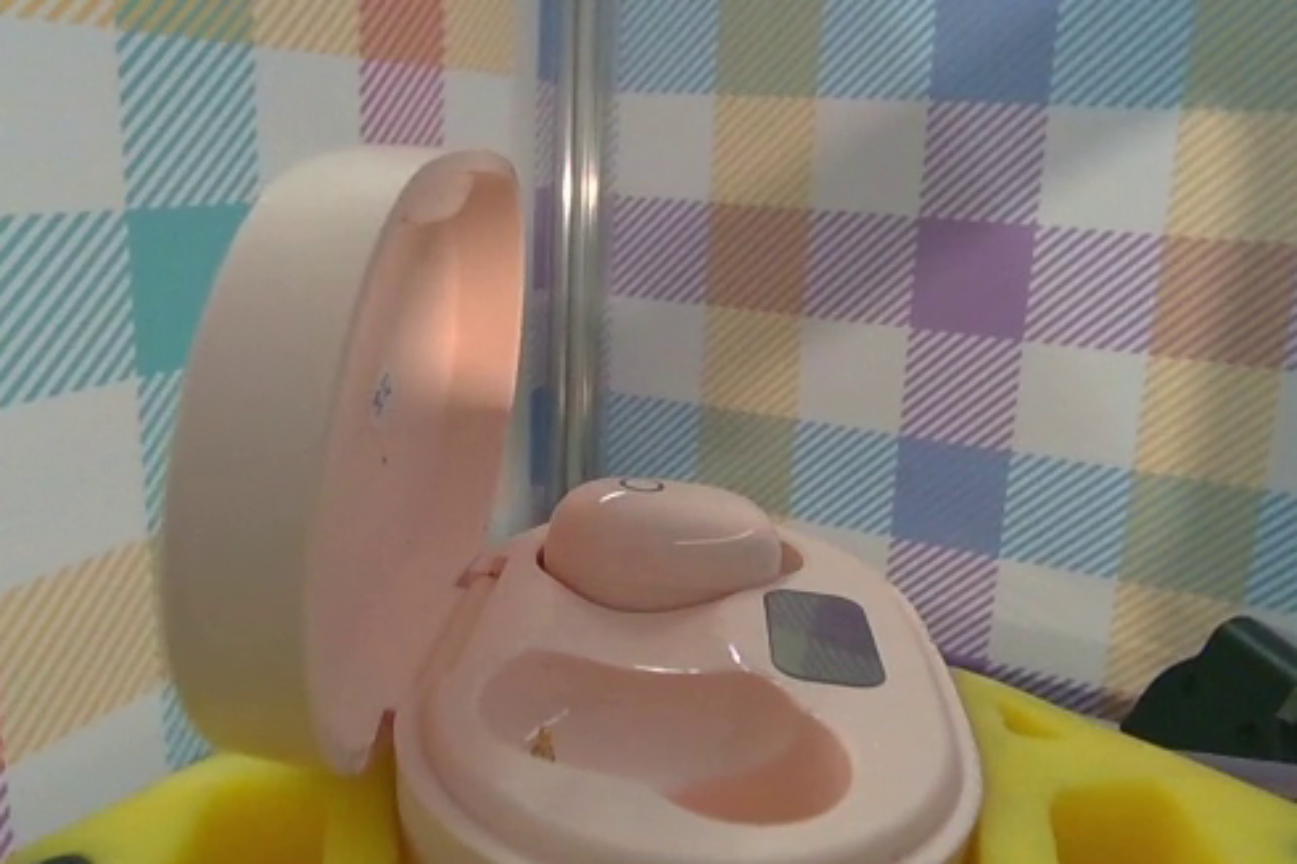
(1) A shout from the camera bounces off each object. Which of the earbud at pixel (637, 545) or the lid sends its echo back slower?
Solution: the earbud
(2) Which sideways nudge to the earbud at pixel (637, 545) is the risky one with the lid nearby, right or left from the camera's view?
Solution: left
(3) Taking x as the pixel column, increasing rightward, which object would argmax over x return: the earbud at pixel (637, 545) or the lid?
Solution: the earbud
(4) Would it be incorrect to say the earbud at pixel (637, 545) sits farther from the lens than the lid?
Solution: no
